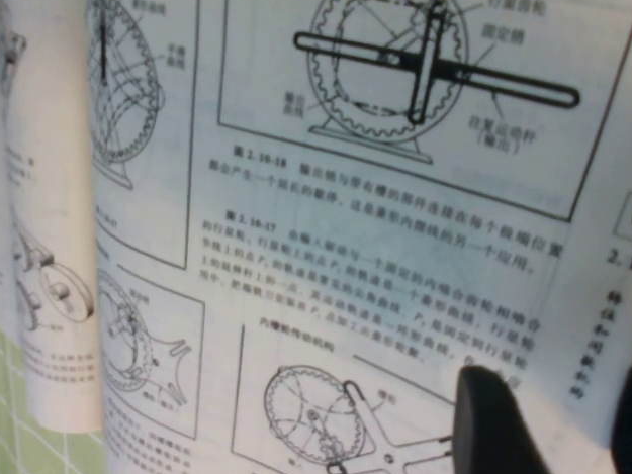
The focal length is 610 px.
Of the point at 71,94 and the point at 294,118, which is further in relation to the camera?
the point at 71,94

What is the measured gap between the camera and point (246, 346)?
17.7 cm

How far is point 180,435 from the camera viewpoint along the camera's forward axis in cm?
20.4

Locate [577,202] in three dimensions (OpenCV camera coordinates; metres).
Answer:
(0.050, -0.007, 0.119)

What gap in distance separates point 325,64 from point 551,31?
4.8 centimetres

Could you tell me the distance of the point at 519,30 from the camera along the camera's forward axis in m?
0.12

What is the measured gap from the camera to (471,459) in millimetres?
86

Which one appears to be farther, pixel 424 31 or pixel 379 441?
pixel 379 441

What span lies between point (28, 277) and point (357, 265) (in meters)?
0.14

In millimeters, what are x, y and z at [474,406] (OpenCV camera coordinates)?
(25, 27, 98)

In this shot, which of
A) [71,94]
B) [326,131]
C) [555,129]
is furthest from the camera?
[71,94]

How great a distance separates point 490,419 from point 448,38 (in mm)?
74

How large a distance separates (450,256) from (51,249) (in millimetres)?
147

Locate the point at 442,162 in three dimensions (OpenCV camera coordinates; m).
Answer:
(0.027, -0.016, 0.131)

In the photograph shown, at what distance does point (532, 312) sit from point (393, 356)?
37 mm

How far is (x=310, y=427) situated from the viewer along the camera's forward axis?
175 mm

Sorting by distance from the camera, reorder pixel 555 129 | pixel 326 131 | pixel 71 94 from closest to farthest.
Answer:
pixel 555 129 → pixel 326 131 → pixel 71 94

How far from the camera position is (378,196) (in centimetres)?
14.1

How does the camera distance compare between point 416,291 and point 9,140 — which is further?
point 9,140

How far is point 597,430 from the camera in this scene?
0.13 m

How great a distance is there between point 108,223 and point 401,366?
0.10m

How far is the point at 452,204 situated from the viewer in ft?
0.44

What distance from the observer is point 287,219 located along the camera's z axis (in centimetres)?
15.5
